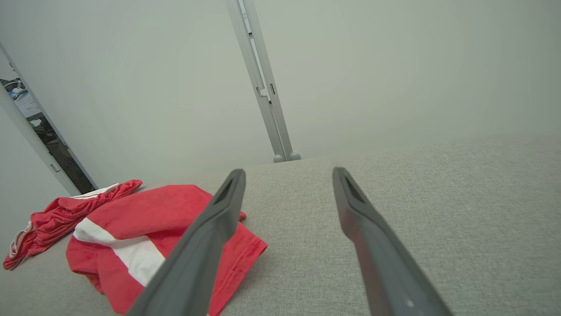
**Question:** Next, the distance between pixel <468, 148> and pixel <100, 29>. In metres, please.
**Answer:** Roughly 1.137 metres

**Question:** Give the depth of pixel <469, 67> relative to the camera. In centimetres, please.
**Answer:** Roughly 60.3 centimetres

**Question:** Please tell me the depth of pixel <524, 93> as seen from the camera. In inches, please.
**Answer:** Roughly 23.7 inches

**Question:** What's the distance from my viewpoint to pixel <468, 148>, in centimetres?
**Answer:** Roughly 36.5 centimetres

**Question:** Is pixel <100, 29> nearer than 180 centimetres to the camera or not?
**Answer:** Yes

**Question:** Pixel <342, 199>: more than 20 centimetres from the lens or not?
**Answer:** No

